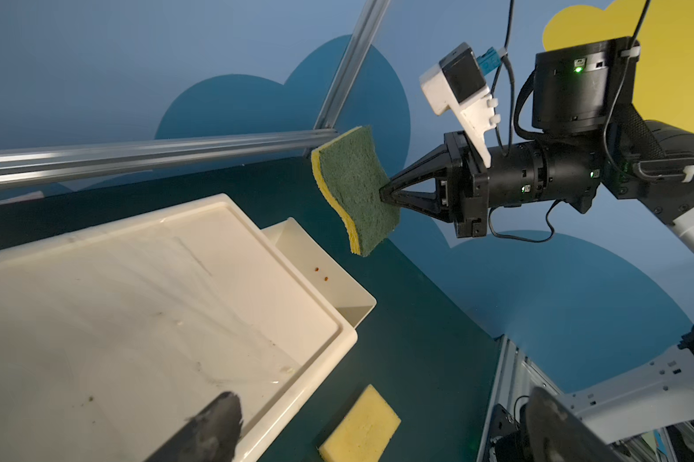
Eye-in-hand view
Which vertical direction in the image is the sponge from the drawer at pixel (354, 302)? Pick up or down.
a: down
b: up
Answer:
b: up
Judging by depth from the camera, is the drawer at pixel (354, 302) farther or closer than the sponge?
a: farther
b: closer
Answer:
a: farther
